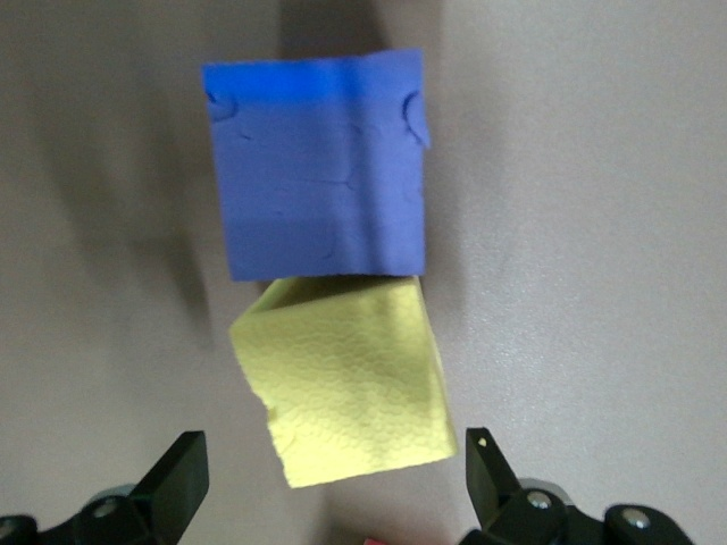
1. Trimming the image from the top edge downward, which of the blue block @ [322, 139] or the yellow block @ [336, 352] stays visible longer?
The yellow block
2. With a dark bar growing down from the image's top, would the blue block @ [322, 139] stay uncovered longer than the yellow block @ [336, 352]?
No
